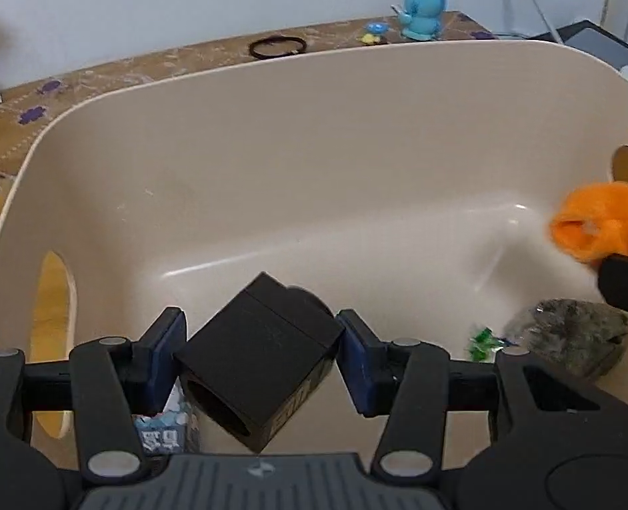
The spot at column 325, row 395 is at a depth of nine inches.
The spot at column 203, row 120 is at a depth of nine inches.
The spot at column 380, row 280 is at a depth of eleven inches.
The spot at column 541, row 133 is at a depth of eleven inches.
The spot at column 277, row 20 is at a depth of twenty inches.
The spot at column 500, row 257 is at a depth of eleven inches.
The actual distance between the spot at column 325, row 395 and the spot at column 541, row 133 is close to eight inches.
